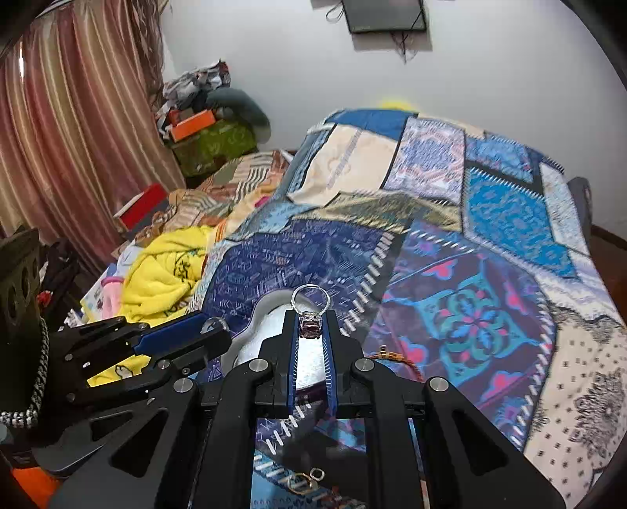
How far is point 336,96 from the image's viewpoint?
116.5 centimetres

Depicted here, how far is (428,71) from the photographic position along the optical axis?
81.7cm

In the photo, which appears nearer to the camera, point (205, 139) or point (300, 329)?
point (300, 329)

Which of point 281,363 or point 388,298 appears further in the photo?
point 388,298

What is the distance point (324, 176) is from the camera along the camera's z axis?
49.3 cm

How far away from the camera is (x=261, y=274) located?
0.27 metres

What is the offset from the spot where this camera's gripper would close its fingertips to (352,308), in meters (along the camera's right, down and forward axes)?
(0.043, 0.010, 0.093)

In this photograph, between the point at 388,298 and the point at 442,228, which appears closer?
the point at 388,298

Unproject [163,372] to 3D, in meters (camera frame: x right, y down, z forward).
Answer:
(-0.071, 0.057, 0.096)

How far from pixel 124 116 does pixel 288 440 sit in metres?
1.97

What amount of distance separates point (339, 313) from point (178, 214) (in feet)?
2.55

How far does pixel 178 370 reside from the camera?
0.346 ft

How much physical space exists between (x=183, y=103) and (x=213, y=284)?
4.785 ft

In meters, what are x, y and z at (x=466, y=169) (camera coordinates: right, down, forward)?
(0.358, -0.200, 0.426)

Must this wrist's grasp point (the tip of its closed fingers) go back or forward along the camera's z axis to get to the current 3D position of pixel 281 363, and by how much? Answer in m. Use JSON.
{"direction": "back", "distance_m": 0.050}

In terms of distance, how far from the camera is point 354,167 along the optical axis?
0.50 metres

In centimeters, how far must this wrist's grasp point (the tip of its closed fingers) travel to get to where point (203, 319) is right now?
7.7

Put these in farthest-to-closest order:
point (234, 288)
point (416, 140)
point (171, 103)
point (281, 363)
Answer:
point (171, 103)
point (416, 140)
point (234, 288)
point (281, 363)

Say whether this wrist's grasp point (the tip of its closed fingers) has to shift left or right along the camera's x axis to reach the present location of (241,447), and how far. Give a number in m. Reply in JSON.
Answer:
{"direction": "left", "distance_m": 0.017}

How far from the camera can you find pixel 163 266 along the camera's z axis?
0.43 meters

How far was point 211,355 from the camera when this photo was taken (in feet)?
0.42

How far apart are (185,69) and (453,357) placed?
229.8 cm

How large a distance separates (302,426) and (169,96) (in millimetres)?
1882

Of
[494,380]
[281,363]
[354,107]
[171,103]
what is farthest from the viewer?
[171,103]

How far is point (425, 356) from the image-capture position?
173 mm

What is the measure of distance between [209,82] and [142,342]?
1.67m

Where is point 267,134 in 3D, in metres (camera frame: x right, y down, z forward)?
(-0.276, -0.898, 1.559)
